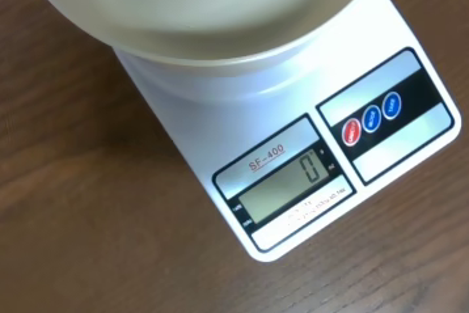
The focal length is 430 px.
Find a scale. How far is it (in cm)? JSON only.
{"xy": [299, 134], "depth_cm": 24.7}
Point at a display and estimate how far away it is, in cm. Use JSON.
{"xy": [301, 174], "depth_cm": 24.9}
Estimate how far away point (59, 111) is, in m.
0.266
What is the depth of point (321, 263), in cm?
26.5
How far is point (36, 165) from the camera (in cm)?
26.5
